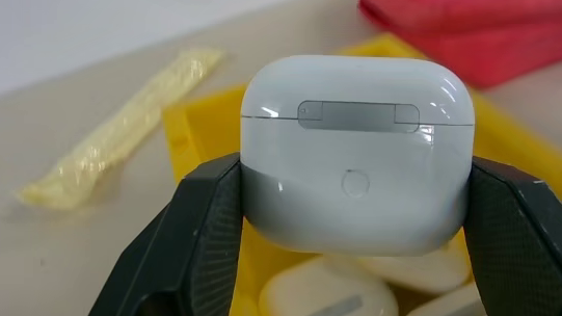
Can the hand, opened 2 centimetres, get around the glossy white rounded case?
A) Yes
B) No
B) No
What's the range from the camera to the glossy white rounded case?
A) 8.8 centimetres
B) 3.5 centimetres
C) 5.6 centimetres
A) 8.8 centimetres
